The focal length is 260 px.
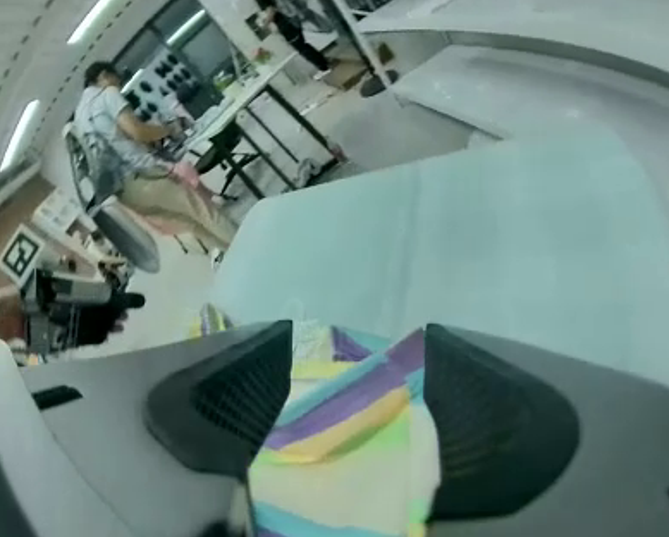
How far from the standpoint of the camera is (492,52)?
3.245 ft

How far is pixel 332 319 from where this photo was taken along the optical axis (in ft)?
0.947

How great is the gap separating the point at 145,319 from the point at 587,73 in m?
3.701

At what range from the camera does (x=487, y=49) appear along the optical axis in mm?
1026

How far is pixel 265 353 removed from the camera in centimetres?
8.8

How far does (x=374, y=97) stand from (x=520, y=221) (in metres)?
2.195

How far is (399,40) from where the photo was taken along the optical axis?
5.767ft

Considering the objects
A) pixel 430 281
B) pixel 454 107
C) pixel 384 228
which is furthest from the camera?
pixel 454 107

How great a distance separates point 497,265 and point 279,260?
0.966 feet

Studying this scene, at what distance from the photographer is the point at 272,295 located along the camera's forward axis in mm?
369

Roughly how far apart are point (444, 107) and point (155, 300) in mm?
2955

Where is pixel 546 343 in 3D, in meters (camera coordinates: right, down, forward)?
(0.153, 0.064, 0.162)

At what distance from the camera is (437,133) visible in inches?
49.07

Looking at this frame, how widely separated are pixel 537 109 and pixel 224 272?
120.4 centimetres

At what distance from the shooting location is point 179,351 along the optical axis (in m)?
0.073

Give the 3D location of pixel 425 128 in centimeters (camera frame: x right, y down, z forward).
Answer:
(54.0, -81.2, 131.8)

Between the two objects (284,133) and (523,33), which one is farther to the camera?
(284,133)

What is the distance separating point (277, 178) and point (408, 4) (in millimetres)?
1618

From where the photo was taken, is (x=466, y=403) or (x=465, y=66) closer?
(x=466, y=403)

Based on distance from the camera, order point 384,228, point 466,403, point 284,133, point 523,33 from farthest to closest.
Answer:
point 284,133, point 523,33, point 384,228, point 466,403

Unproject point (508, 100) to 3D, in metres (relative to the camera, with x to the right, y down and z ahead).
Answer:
(0.761, -0.693, 0.822)

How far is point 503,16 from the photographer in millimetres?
395

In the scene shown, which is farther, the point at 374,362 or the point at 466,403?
the point at 374,362
